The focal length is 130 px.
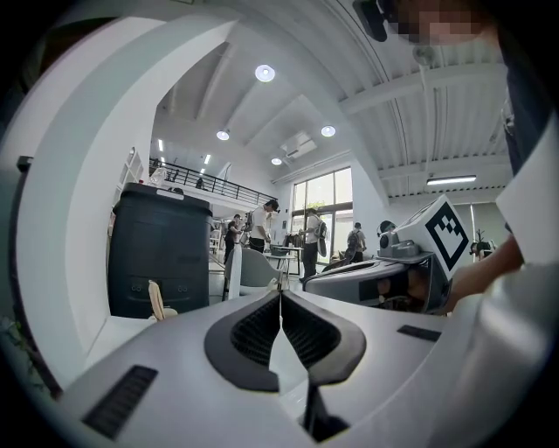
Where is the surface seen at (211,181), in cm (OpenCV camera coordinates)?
(-300.0, -196.4, 538.0)

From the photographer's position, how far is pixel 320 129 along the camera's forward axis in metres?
4.158

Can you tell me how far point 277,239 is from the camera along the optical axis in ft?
22.962

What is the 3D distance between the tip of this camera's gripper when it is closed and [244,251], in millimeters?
777

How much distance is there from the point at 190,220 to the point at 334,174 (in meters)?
5.945

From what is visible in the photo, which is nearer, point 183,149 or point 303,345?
point 303,345

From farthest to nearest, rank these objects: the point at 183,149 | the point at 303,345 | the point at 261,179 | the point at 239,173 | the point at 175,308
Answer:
the point at 261,179
the point at 239,173
the point at 183,149
the point at 175,308
the point at 303,345

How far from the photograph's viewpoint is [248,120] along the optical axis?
420.6 cm

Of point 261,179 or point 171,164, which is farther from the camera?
point 261,179

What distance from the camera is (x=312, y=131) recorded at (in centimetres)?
433.1

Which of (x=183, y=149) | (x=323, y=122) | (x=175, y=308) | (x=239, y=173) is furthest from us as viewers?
(x=239, y=173)

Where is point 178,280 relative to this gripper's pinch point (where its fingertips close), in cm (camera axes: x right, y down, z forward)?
(-51.8, 22.6, 43.9)

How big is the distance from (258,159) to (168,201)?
6926mm

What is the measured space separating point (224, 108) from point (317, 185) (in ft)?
16.710

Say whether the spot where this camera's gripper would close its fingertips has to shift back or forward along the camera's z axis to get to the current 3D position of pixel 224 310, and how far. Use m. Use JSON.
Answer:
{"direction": "back", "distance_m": 0.042}

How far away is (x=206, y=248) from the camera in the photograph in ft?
2.316

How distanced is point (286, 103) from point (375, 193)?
417.7cm

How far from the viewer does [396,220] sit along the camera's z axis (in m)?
3.262

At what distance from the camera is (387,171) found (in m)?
2.285

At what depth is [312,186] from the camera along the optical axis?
6.190 m

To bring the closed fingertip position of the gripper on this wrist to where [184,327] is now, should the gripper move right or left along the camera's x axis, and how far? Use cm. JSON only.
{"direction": "left", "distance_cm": 5.4}

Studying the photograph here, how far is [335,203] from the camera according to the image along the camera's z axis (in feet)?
16.932

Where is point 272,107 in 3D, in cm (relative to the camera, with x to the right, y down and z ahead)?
(-20.2, -398.1, 356.7)

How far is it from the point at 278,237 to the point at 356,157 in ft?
18.303

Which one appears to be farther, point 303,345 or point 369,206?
point 369,206

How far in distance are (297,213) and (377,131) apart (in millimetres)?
5188

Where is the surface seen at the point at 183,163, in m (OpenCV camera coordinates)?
(-4.014, -2.632, 4.572)
